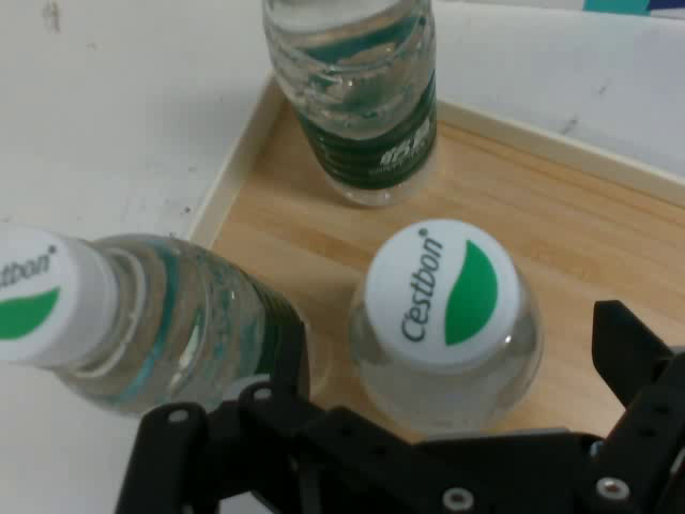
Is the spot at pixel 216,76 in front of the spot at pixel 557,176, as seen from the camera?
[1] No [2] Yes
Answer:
[1]
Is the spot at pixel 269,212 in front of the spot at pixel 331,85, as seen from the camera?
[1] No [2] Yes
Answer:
[1]
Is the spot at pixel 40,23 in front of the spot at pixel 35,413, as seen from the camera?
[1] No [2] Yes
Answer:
[1]
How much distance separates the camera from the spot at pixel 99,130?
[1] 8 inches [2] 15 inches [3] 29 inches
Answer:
[2]
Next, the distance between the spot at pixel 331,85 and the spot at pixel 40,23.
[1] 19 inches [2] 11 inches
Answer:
[2]
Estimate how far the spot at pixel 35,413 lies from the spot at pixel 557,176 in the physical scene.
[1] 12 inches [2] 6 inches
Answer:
[1]
